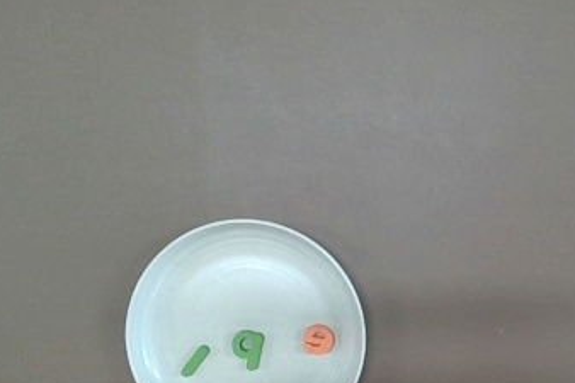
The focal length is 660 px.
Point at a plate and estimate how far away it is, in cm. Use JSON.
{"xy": [245, 320], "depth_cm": 56.4}
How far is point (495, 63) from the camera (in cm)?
53.7
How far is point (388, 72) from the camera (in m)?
0.54
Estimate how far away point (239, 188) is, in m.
0.55
